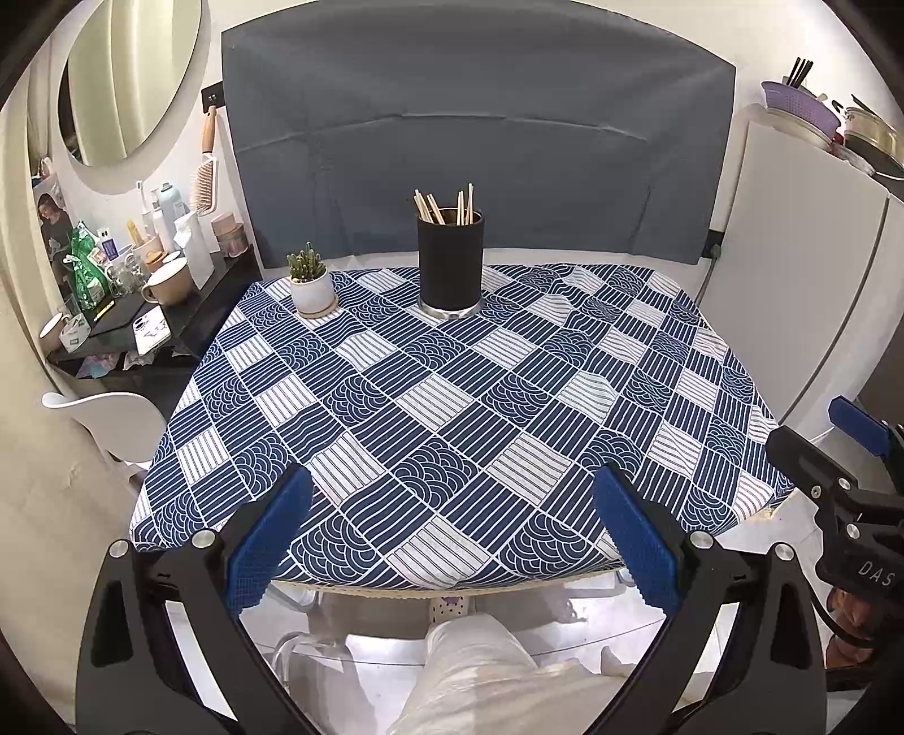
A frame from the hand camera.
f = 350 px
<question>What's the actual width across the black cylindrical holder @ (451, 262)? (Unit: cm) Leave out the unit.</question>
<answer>10.1</answer>
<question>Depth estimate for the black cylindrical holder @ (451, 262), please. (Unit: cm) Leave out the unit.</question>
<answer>51.2</answer>
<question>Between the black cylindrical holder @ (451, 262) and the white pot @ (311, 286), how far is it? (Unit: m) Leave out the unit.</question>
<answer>0.237</answer>
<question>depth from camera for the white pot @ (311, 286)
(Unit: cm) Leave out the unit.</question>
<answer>54.0</answer>
